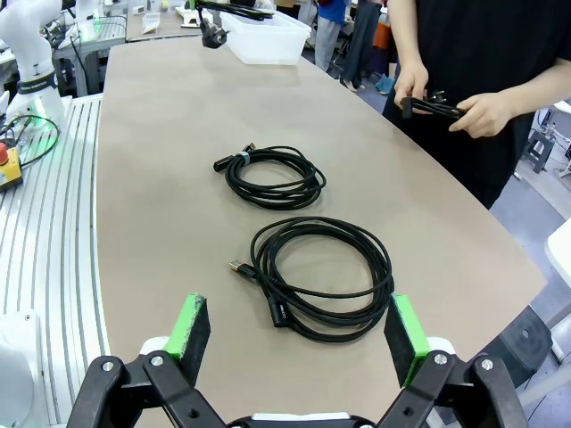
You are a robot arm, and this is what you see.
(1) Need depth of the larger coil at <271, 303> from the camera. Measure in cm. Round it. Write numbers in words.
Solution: Thirty centimetres.
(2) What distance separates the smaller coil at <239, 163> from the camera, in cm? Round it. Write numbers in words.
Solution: Forty-five centimetres.
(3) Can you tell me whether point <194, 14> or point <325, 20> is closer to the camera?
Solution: Point <194, 14>.
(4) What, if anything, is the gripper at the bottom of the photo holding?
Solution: The gripper is open and isn't holding anything.
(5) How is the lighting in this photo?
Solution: Bright and even
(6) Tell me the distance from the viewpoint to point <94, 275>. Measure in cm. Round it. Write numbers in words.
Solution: Forty-six centimetres.
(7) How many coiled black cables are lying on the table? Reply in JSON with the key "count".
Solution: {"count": 2}
